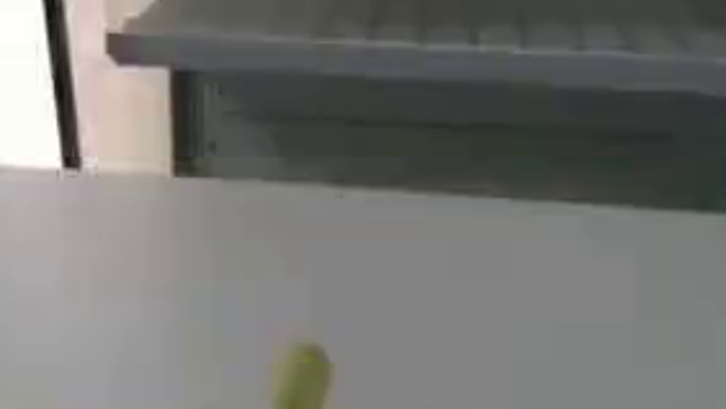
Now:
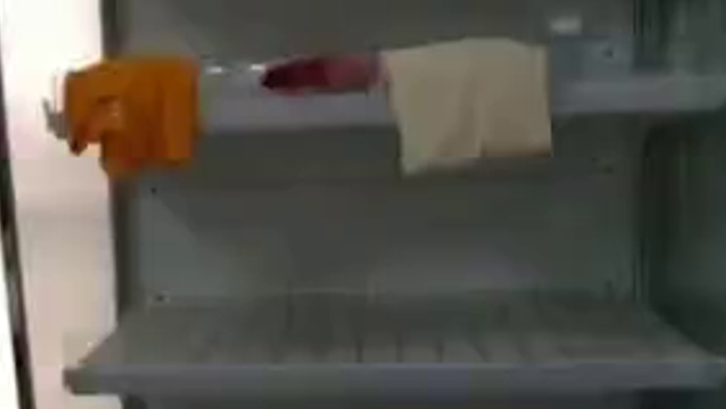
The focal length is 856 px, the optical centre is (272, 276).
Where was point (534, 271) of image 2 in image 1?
out of view
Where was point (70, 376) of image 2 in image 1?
[113, 42]
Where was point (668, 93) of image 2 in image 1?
out of view
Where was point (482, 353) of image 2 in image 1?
[632, 43]
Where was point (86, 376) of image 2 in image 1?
[130, 45]
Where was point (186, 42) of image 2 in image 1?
out of view
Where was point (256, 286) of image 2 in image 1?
out of view
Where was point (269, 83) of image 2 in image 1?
out of view
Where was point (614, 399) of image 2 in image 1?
out of view
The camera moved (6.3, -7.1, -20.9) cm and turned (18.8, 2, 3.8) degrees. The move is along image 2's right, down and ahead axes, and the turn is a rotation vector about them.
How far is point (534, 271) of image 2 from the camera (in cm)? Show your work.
Match in image 1: out of view, so can't triangulate
Depth: about 150.0 cm
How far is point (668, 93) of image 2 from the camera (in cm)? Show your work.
Match in image 1: out of view, so can't triangulate
Depth: about 108.9 cm
